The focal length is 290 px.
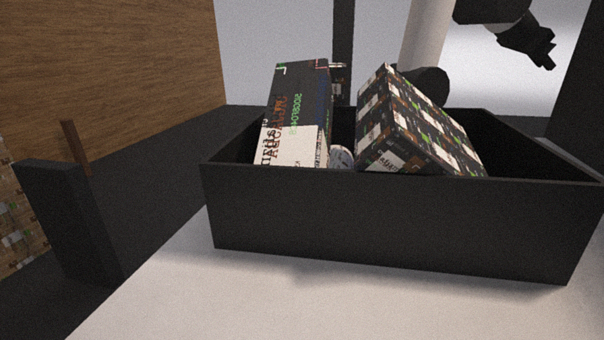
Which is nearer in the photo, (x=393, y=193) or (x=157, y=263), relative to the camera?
(x=393, y=193)

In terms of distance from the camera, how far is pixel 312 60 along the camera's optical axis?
418 millimetres

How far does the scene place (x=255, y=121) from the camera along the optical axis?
18.81 inches

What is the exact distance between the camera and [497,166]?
17.59 inches

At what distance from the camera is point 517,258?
30.0 centimetres

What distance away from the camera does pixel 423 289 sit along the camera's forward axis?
12.03 inches

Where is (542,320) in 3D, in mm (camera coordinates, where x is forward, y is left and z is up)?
(269, -226, -141)

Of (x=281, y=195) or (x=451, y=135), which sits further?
(x=451, y=135)

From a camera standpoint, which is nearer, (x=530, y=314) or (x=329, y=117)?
(x=530, y=314)

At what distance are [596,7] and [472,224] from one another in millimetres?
646

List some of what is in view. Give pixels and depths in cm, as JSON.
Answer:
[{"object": "box", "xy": [298, 116], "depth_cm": 36.4}]

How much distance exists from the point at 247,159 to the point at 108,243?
4.513 feet

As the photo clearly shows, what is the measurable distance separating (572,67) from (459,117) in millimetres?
362

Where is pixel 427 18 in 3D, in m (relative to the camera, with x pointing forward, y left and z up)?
(0.537, -0.235, 0.283)

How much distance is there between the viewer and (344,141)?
58.5 centimetres

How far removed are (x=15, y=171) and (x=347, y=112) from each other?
1550mm

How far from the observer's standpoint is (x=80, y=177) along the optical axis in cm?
126.7

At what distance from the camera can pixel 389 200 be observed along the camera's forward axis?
0.298m
